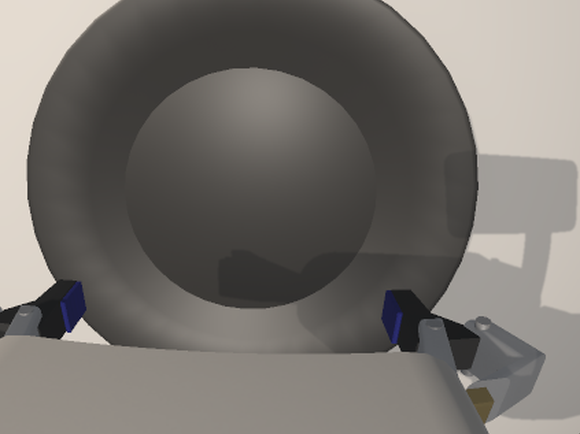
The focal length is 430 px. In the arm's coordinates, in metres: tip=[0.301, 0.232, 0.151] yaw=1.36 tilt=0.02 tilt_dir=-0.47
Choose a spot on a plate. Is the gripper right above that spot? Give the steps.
Plate: at (251, 166)
Going straight down, the gripper lands at: (246, 202)
Error right in the picture ≈ 0.002 m
Error up in the picture ≈ 0.019 m
Picture right, in the arm's axes = (cos(yaw), sin(yaw)) = (cos(1.36), sin(1.36)) = (0.209, 0.978)
Picture up, in the arm's axes = (-sin(yaw), cos(yaw)) = (-0.978, 0.209)
Move = error right * picture right + error up * picture up = 0.002 * (0.209, 0.978) + 0.019 * (-0.978, 0.209) = (-0.018, 0.006) m
New position = tip + move = (0.301, 0.232) + (-0.018, 0.006) = (0.283, 0.238) m
Distance to move = sqrt((-0.018)^2 + 0.006^2) = 0.019 m
Lined up (within 0.02 m)? 0.019 < 0.02, so yes
